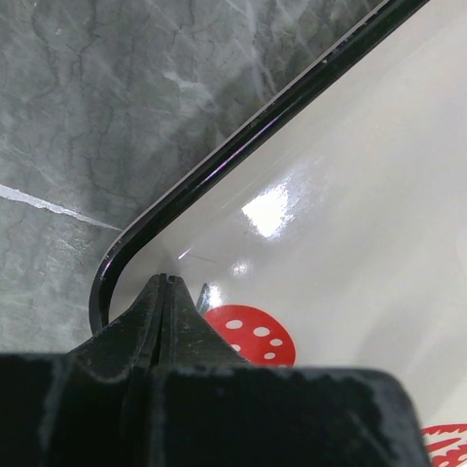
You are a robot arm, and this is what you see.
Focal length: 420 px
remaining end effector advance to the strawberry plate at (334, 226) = 1.6cm.
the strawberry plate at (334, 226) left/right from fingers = Right by 5.8cm.
